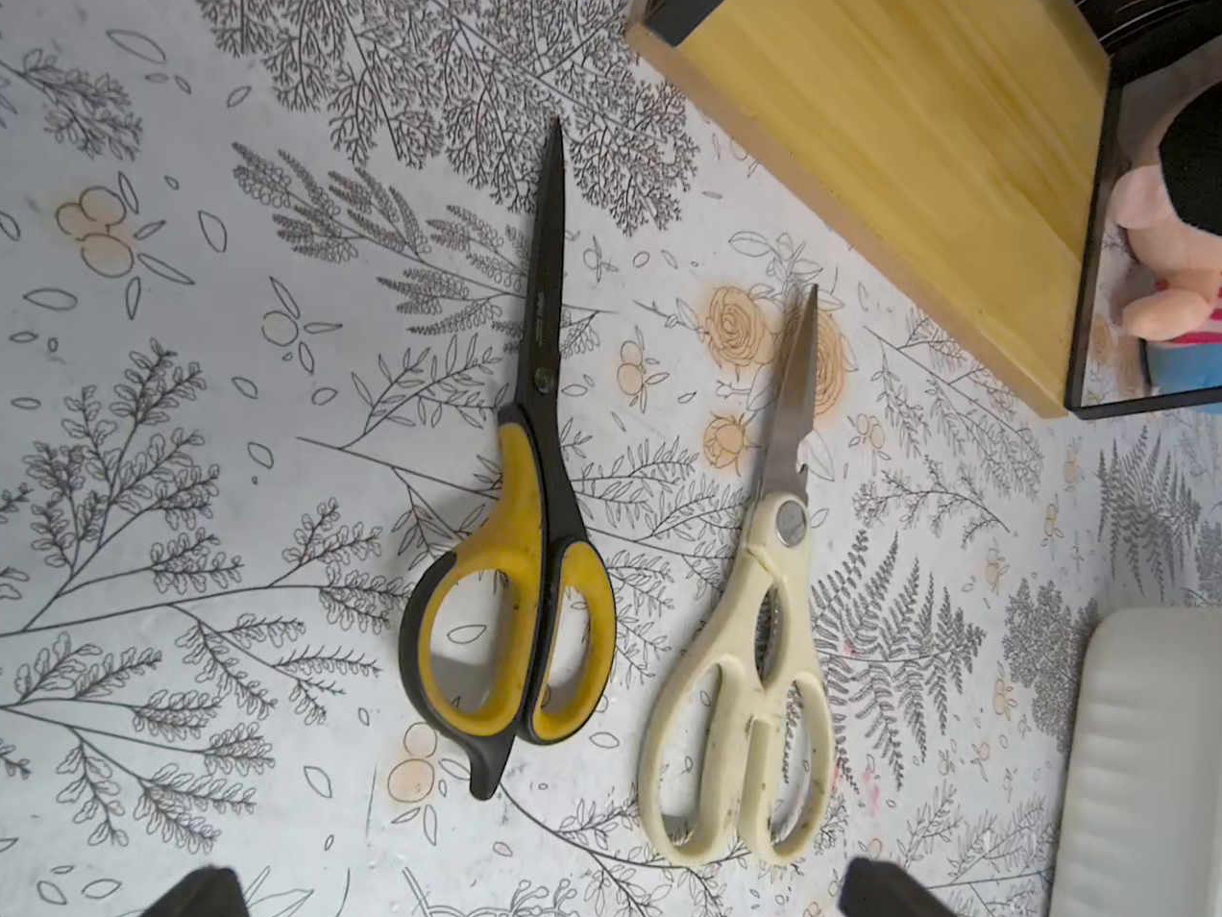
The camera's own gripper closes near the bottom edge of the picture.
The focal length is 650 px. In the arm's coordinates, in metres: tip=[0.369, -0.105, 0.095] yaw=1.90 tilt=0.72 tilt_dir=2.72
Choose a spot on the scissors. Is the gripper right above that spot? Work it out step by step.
Scissors: pixel (529, 542)
Going straight down, the gripper lands at: (365, 745)
Offset right in the picture ≈ 0.041 m
Offset up in the picture ≈ 0.048 m
Picture right, in the arm's axes = (cos(yaw), sin(yaw)) = (cos(1.90), sin(1.90)) = (-0.323, 0.946)
Picture up, in the arm's axes = (-sin(yaw), cos(yaw)) = (-0.946, -0.323)
Move = offset right * picture right + offset up * picture up = 0.041 * (-0.323, 0.946) + 0.048 * (-0.946, -0.323) = (-0.059, 0.023) m
Goal = tip + move = (0.369, -0.105) + (-0.059, 0.023) = (0.310, -0.082) m
Distance to move = sqrt((-0.059)^2 + 0.023^2) = 0.063 m
Lined up (within 0.02 m)? 0.063 >= 0.02, so no
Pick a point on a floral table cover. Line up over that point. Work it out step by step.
Floral table cover: pixel (61, 242)
Going straight down, the gripper lands at: (365, 745)
Offset right in the picture ≈ -0.065 m
Offset up in the picture ≈ 0.107 m
Picture right, in the arm's axes = (cos(yaw), sin(yaw)) = (cos(1.90), sin(1.90)) = (-0.323, 0.946)
Picture up, in the arm's axes = (-sin(yaw), cos(yaw)) = (-0.946, -0.323)
Move = offset right * picture right + offset up * picture up = -0.065 * (-0.323, 0.946) + 0.107 * (-0.946, -0.323) = (-0.080, -0.096) m
Goal = tip + move = (0.369, -0.105) + (-0.080, -0.096) = (0.289, -0.201) m
Distance to move = sqrt((-0.080)^2 + (-0.096)^2) = 0.125 m
Lined up before the move (within 0.02 m)? 0.125 >= 0.02, so no
